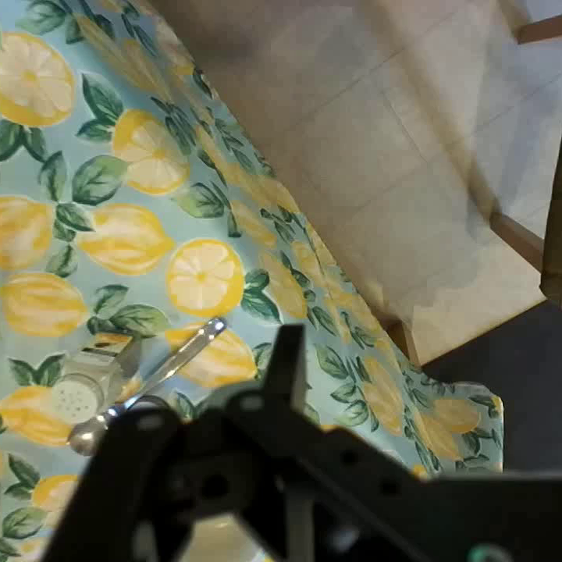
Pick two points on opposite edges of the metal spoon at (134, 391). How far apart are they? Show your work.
Physical span ~ 19.5 cm
Opposite edges: (73, 450), (211, 319)
Apparent span = sqrt((211 - 73)**2 + (450 - 319)**2) = 190 px
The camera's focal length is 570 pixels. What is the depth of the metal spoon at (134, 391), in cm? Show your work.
Depth = focal length * physical span / apparent span = 570 * 19.5 / 190 = 58.5 cm
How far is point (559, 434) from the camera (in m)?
1.469
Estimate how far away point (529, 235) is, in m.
1.115
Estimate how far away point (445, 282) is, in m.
1.343
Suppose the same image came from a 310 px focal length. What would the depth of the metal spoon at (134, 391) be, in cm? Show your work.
Depth = focal length * physical span / apparent span = 310 * 19.5 / 190 = 31.8 cm
